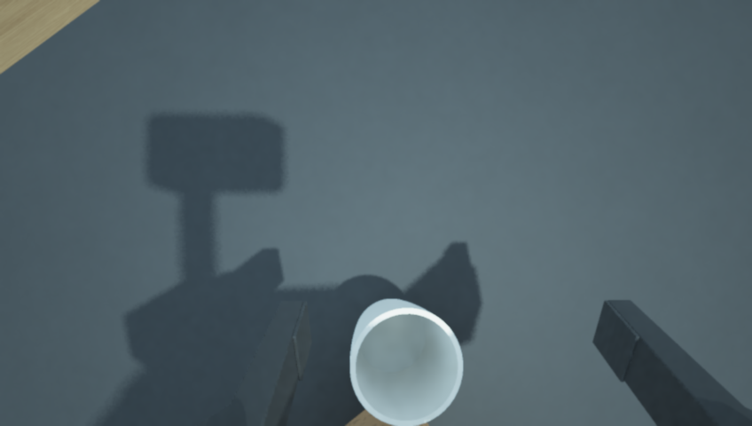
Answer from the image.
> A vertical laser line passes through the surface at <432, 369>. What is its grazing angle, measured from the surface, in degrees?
4
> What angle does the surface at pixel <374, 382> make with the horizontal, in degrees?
86
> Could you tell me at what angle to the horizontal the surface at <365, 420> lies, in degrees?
90
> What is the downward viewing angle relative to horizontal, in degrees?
83
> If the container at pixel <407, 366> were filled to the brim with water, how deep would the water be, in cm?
4.6
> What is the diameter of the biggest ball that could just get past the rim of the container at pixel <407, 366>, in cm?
4.0
